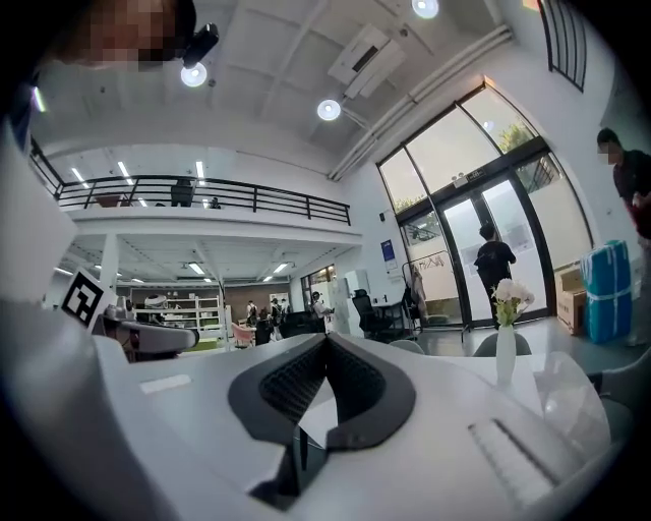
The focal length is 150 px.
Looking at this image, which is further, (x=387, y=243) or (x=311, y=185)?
(x=311, y=185)

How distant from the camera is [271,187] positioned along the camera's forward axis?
124.63 inches

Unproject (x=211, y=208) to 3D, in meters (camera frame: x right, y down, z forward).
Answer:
(-2.257, -0.960, 2.476)

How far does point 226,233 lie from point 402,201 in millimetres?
3669

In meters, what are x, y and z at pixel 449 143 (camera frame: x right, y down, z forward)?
(2.426, -2.281, 2.170)

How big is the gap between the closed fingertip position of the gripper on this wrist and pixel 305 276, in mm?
6097

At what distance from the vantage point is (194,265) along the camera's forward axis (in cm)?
305.1

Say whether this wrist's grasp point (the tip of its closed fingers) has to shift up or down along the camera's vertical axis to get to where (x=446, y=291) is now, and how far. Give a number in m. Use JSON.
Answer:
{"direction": "down", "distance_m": 0.582}

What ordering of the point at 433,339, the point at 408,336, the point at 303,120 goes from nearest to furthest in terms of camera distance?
the point at 433,339
the point at 408,336
the point at 303,120

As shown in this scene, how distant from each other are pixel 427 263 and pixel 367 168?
9.347 ft

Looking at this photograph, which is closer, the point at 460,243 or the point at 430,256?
the point at 460,243

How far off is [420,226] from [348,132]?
3.381 m

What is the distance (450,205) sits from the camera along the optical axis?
2.356 m

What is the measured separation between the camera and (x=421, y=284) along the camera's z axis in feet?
8.669

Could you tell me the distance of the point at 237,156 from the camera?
304.2 centimetres

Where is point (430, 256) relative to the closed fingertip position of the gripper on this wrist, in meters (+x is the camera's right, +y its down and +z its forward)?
(2.015, -0.068, 2.573)

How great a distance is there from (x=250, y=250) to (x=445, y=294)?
446.3cm

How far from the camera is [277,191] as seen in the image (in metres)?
3.263

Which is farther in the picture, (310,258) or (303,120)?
(310,258)

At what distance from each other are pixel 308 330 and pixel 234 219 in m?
2.169

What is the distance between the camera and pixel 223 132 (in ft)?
9.107

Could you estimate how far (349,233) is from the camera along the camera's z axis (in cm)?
376.5

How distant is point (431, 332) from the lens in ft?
8.133

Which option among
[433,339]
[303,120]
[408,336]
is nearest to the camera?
[433,339]

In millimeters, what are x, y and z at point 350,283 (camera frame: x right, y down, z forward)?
(576, 658, 3876)

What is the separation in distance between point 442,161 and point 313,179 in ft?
10.543

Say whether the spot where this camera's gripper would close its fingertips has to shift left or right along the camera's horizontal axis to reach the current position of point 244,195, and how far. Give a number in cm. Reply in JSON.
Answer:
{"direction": "left", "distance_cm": 172.7}
